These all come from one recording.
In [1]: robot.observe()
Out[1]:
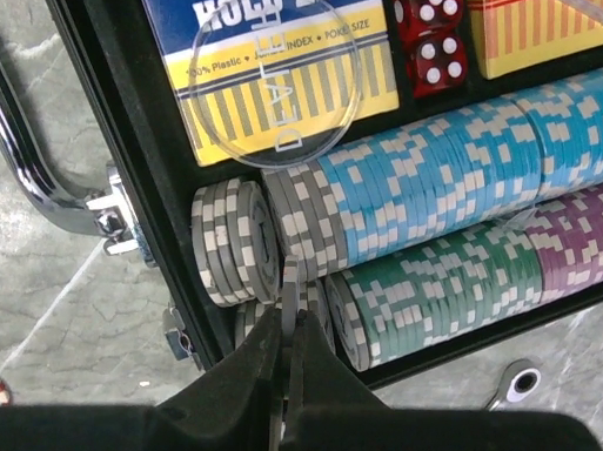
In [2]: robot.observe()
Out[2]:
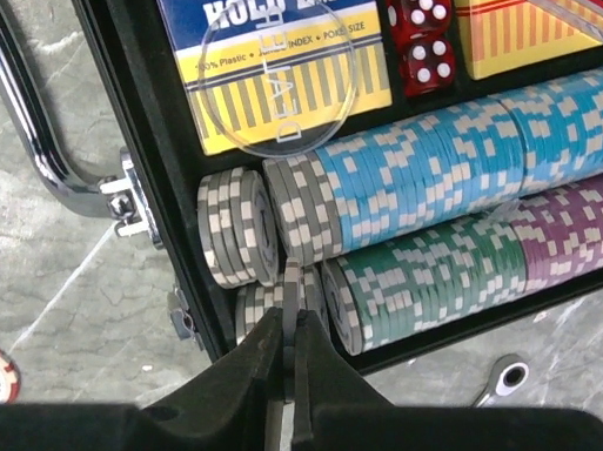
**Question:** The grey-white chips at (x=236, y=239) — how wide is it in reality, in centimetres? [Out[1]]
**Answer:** 2.5 centimeters

